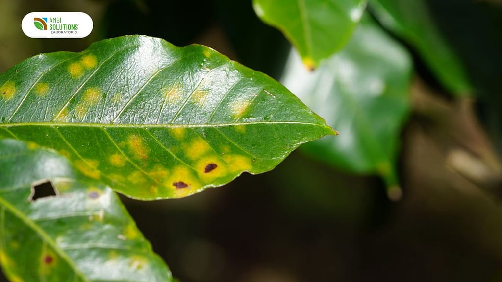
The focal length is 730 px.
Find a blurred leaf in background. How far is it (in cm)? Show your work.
Location: (359, 102)
Opposite edges: (362, 22), (390, 197)
Size in the image = √((390 - 362)² + (197 - 22)²) = 177 px
True size ≈ 8.0 cm
Depth = focal length × true size / size in the image = 730 × 8.0 / 177 = 33.0 cm
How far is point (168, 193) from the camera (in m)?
0.19
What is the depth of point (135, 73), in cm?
19.1
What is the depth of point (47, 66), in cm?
19.2
